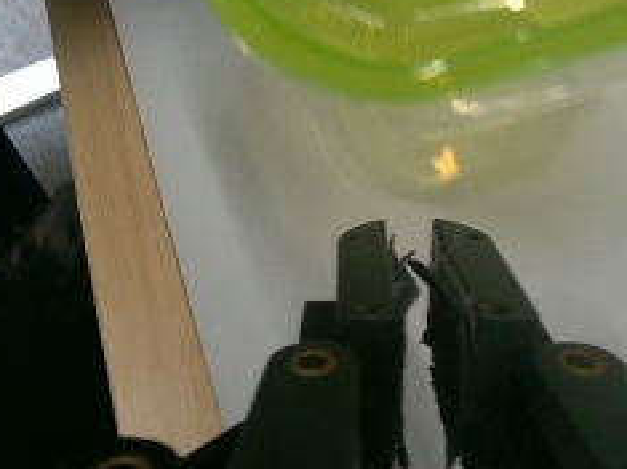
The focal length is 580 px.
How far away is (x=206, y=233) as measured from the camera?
0.535ft

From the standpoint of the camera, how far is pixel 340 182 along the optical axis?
16.1 centimetres

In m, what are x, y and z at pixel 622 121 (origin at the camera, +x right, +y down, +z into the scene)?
(0.084, -0.031, 0.150)

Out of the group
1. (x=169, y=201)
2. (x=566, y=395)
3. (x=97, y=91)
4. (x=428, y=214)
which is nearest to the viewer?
(x=566, y=395)

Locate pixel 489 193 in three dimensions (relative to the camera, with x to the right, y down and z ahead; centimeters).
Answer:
(4.5, -1.0, 14.4)

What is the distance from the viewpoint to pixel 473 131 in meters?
0.156

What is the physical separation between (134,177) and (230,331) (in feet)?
0.200

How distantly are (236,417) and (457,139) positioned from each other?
9.2cm

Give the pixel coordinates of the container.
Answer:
(462, 9)

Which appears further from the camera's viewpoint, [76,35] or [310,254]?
[76,35]

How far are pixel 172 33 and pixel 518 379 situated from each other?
17.4cm

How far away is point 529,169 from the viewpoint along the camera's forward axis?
14.6cm

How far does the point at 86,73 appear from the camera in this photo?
203 mm

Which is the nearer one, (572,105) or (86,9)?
(572,105)

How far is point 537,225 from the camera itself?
0.464 ft

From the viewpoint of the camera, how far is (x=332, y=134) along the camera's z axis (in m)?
0.169

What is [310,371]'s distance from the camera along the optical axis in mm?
69
